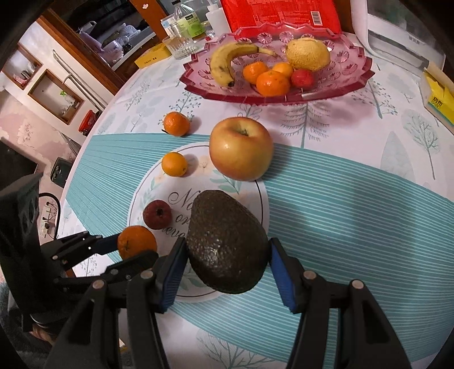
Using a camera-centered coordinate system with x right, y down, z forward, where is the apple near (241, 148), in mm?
(12, -39, 139)

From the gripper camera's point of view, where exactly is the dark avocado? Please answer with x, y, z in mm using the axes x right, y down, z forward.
(1, 31, 93)

